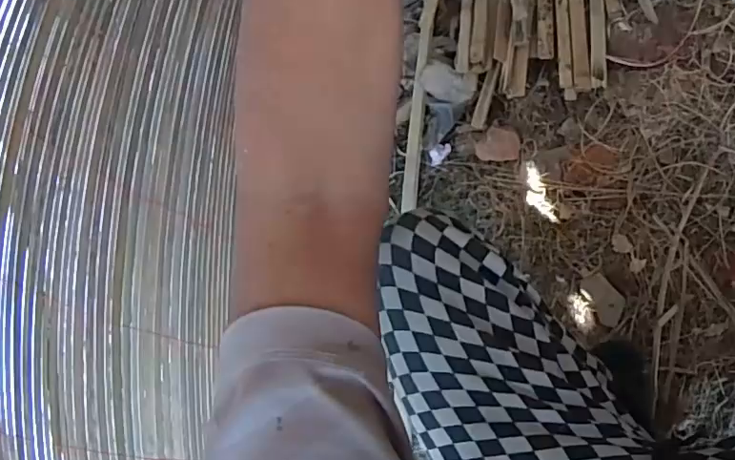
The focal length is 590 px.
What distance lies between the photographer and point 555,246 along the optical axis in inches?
32.40

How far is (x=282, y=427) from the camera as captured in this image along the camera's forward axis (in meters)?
0.235

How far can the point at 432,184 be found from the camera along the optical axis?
3.185ft

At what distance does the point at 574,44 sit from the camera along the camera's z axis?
84.9cm

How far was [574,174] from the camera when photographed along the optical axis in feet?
2.741

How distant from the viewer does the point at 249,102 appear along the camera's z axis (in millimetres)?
263

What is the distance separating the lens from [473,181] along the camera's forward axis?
926 millimetres

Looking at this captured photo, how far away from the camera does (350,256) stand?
274mm
